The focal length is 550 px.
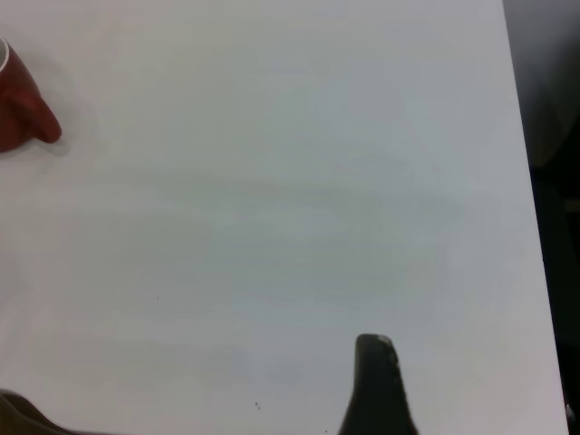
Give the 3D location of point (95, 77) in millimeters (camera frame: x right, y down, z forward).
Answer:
(-204, -156, 600)

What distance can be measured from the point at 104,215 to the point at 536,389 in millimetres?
409

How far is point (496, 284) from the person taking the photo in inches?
19.94

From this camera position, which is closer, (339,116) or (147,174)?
(147,174)

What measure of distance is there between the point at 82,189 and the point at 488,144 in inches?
16.29

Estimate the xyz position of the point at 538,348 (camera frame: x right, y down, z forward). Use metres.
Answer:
(0.218, 0.109, 0.479)

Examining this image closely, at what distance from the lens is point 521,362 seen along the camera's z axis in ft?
1.549

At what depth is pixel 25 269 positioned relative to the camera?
0.489 metres

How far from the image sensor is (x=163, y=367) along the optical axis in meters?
0.454

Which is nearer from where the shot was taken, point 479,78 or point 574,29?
point 479,78

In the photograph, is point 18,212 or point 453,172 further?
point 453,172

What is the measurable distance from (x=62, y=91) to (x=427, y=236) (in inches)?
15.96

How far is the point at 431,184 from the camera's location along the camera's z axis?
55.6 centimetres

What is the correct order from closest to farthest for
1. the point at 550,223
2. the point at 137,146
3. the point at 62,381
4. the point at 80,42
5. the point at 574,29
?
the point at 62,381 < the point at 137,146 < the point at 80,42 < the point at 550,223 < the point at 574,29

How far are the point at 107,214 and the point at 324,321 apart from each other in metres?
0.226

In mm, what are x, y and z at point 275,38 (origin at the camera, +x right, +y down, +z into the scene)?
(-12, -214, 643)

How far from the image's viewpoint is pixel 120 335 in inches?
18.32

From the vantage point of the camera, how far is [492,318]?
491 mm

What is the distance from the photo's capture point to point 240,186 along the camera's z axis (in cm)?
54.3

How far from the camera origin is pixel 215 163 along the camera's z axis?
0.555 meters

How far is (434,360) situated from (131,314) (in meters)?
0.261

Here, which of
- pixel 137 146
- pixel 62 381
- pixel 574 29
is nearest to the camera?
pixel 62 381

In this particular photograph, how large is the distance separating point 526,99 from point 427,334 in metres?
0.806
